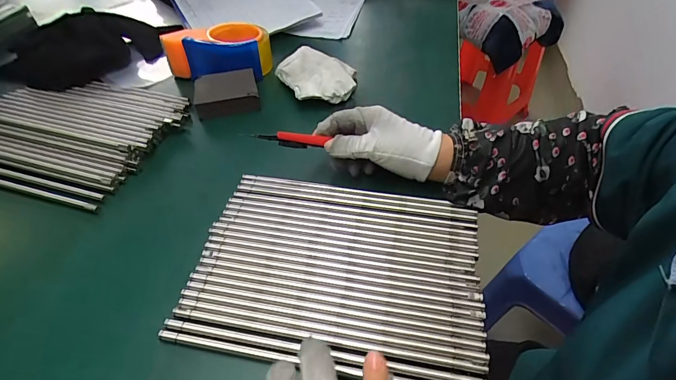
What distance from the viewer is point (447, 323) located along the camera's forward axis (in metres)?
0.28

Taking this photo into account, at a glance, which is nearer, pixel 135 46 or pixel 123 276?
pixel 123 276

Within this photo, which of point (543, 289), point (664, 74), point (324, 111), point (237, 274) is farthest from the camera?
point (664, 74)

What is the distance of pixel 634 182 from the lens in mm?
287

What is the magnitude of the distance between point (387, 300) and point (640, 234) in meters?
0.18

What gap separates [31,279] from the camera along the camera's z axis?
0.32 meters

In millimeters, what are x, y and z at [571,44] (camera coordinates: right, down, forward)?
(918, -570, 1428)

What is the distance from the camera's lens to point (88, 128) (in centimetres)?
43.8

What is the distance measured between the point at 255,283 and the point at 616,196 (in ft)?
1.02

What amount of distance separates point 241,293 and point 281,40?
445 mm

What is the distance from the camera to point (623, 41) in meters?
1.39

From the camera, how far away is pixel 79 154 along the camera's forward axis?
0.41 m

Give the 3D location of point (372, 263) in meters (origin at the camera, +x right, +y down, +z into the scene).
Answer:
(0.031, 0.065, 0.322)

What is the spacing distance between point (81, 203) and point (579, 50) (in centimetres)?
172.2

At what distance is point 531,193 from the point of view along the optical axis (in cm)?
36.3

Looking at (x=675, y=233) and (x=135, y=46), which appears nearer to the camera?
(x=675, y=233)

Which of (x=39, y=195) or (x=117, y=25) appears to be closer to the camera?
(x=39, y=195)

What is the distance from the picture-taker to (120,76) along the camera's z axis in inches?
20.97

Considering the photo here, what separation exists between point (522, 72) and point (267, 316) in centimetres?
145.1

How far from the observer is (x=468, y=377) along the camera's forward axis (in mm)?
258

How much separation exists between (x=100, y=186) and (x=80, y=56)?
0.811 ft

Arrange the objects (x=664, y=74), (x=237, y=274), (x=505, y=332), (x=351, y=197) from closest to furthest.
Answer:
(x=237, y=274) → (x=351, y=197) → (x=505, y=332) → (x=664, y=74)

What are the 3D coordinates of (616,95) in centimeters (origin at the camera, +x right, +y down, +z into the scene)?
(113.1, -38.4, 147.5)
